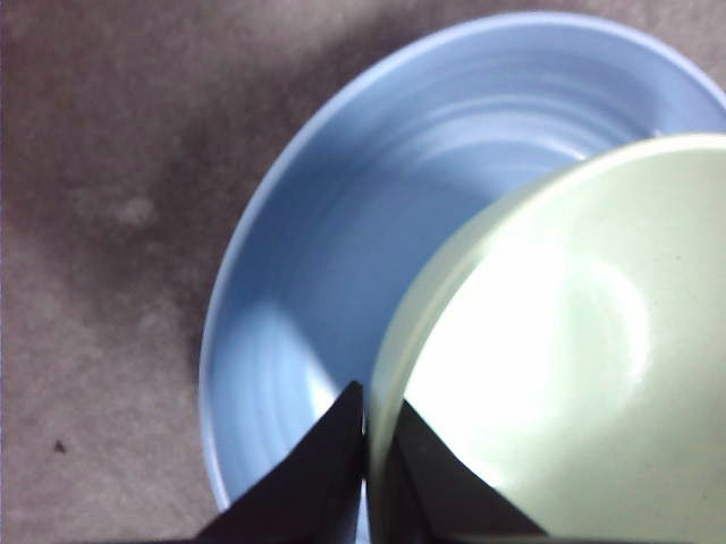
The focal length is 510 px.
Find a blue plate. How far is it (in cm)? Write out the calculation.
Location: (492, 102)
Endpoints: (202, 359), (636, 32)
Apparent size = √((636 − 202)² + (359 − 32)²) = 543 px
True size ≈ 15.0 cm
Distance from the camera = focal length × true size ÷ apparent size = 510 × 15.0 ÷ 543 = 14.1 cm
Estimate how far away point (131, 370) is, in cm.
14.7
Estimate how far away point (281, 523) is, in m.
0.070
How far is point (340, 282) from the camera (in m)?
0.155
